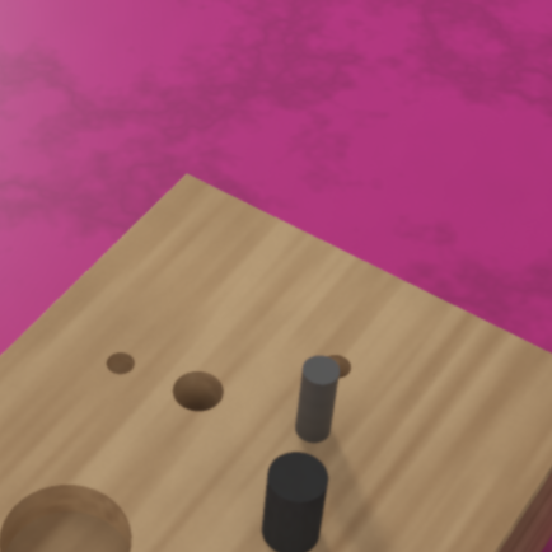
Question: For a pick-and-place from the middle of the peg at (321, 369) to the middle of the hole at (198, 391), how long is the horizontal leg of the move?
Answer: 22 mm

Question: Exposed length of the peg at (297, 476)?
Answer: 16 mm

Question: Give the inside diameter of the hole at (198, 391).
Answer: 9 mm

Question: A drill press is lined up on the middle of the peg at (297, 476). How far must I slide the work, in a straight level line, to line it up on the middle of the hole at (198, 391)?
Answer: 33 mm

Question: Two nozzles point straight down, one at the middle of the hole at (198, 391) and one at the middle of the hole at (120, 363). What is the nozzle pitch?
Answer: 15 mm

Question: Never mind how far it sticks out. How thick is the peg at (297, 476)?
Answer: 10 mm

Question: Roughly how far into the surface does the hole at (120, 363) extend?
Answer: 3 mm

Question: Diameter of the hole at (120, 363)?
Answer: 5 mm

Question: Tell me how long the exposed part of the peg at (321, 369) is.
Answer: 16 mm

